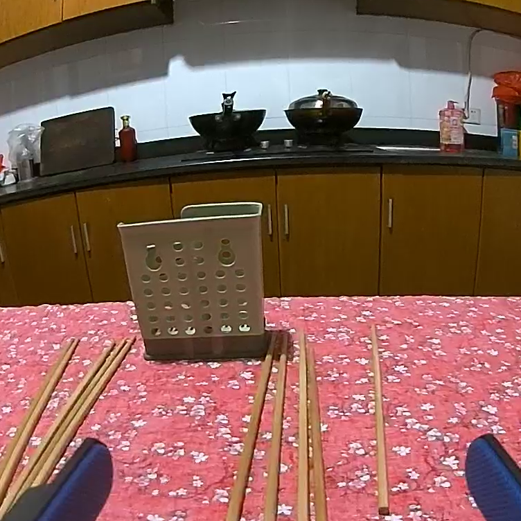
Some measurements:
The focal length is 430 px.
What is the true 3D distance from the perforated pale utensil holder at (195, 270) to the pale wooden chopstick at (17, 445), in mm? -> They're about 223 mm apart.
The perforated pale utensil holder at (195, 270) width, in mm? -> Maybe 128 mm.
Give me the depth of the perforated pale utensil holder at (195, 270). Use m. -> 0.383 m or so.
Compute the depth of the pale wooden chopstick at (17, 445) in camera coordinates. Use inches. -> It's about 11.2 in away.
